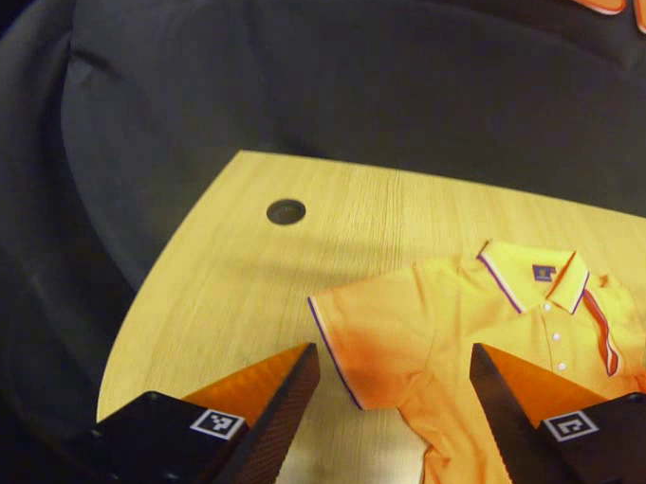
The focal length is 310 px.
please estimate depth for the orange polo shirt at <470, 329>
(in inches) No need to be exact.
About 11 inches
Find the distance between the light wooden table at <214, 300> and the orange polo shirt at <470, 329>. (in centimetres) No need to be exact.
About 29 centimetres
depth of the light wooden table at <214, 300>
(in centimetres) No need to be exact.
About 34 centimetres
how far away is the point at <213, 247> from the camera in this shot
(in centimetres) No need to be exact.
About 39 centimetres
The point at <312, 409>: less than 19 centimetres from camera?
No
